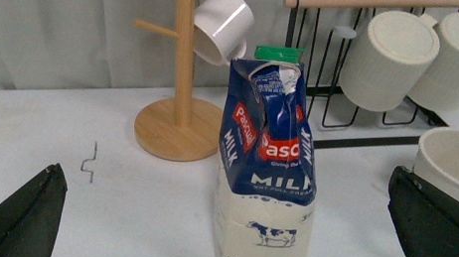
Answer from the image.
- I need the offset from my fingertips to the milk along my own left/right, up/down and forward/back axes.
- Right by 1.9 inches, down by 4.9 inches, forward by 4.9 inches.
